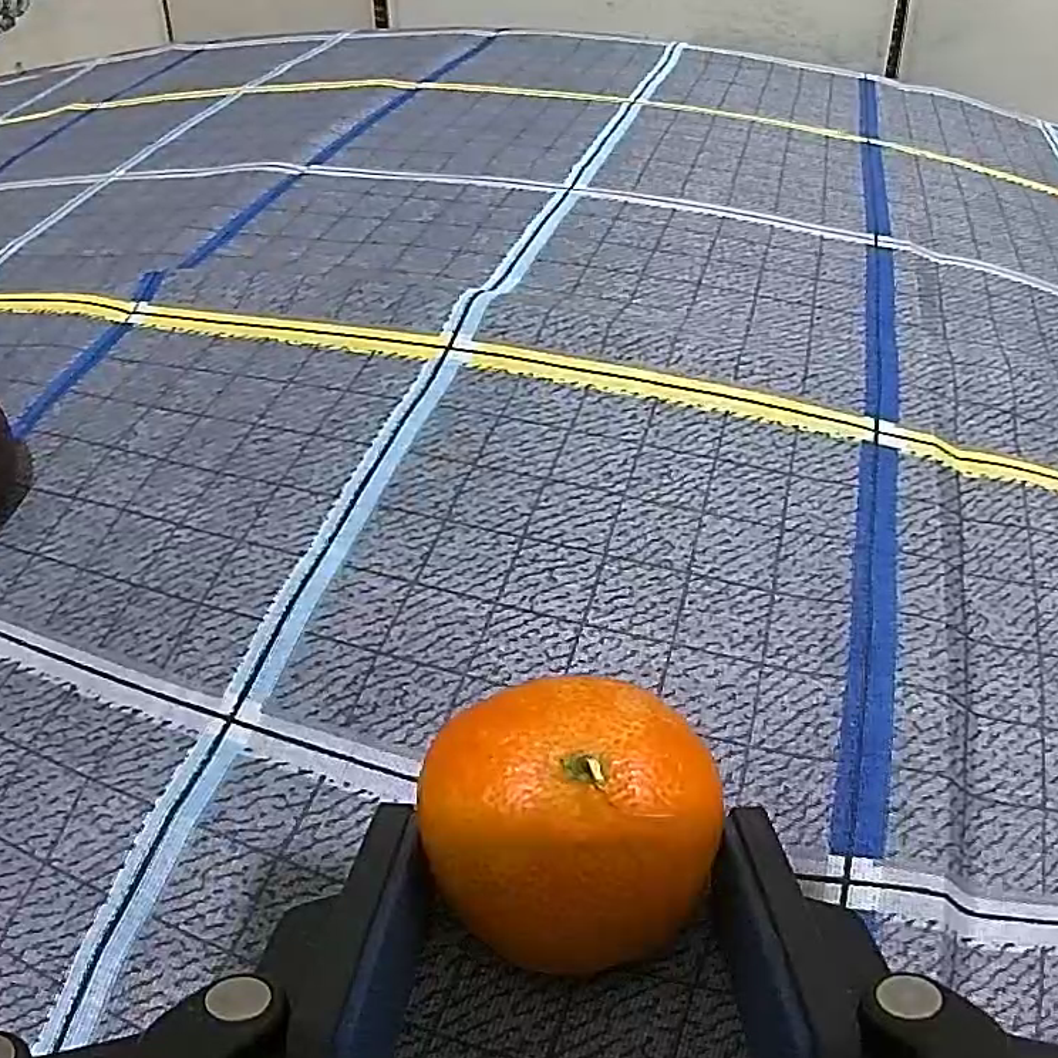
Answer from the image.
> Across the image, toward the orange mandarin, which way does the blue-grey checked cloth at (861, 499) need to go? Left or right?
Left.
> From where the camera sits, is the orange mandarin closer or farther than the blue-grey checked cloth at (861, 499)?
Closer.
> Would you say the orange mandarin is narrower than 1.7 centimetres?
No.
